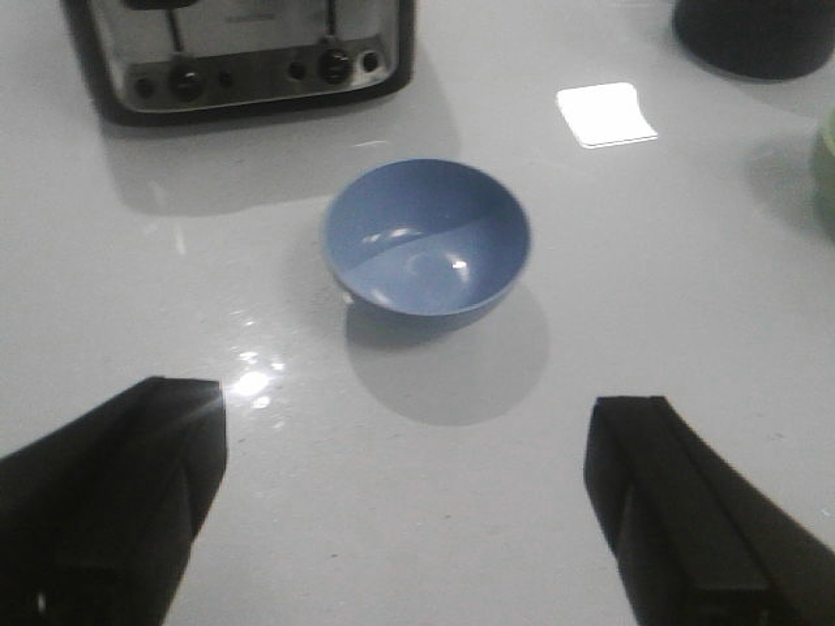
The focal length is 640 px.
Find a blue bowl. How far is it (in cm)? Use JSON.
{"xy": [427, 240], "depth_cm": 46.3}
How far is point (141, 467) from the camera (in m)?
0.085
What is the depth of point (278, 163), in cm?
52.4
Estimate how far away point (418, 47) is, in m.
0.640
